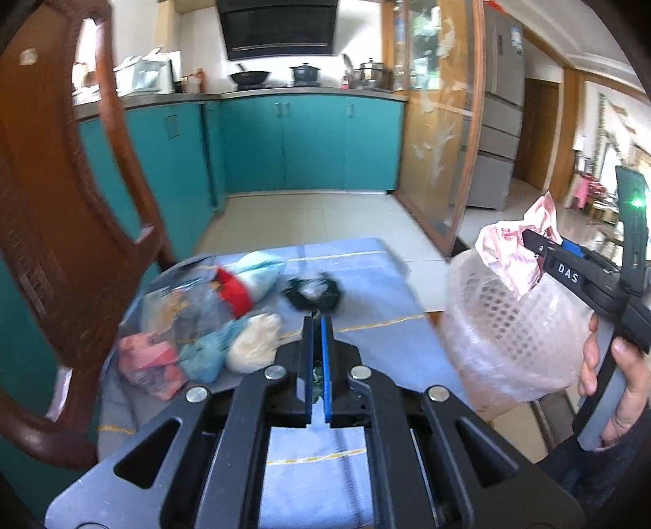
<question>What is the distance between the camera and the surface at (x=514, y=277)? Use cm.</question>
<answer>I'd say 18.1 cm.</answer>
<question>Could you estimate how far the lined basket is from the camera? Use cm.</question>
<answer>It's about 38.7 cm away.</answer>
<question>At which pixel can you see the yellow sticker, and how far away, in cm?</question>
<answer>I can't find the yellow sticker in this picture.</answer>
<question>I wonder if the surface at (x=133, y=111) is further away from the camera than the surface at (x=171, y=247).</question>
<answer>Yes.</answer>
